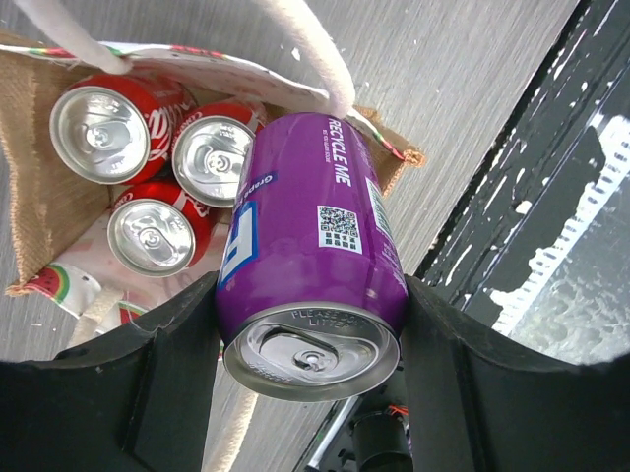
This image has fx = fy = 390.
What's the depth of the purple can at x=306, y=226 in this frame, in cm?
I'd estimate 11.4 centimetres.
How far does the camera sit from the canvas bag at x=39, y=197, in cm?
21.1 centimetres, roughly.
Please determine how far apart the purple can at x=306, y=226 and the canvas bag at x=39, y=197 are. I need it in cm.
Around 18.0 centimetres.
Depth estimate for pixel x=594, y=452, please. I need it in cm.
Looks like 4.7 centimetres.
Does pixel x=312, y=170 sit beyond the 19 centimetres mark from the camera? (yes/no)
no
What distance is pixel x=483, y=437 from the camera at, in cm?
7.0 centimetres or so.
